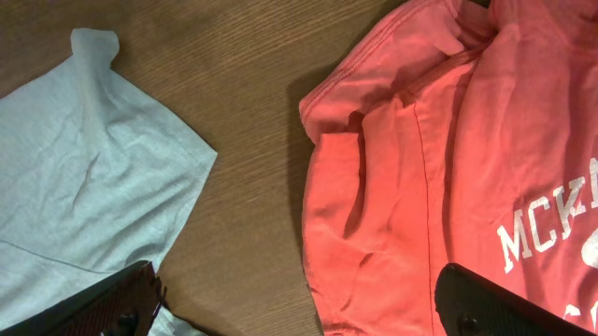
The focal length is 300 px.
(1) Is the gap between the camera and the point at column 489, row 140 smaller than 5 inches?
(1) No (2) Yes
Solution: 1
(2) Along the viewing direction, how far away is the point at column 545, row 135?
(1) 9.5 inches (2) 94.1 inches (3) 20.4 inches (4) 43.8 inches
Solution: 1
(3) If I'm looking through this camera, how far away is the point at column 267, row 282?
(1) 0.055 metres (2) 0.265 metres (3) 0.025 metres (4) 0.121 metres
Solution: 2
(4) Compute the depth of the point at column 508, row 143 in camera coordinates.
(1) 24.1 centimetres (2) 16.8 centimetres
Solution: 1
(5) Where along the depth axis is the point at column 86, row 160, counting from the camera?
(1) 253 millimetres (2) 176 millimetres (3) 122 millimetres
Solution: 1
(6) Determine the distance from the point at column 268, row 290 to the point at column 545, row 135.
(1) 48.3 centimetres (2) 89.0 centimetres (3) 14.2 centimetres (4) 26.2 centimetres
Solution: 4
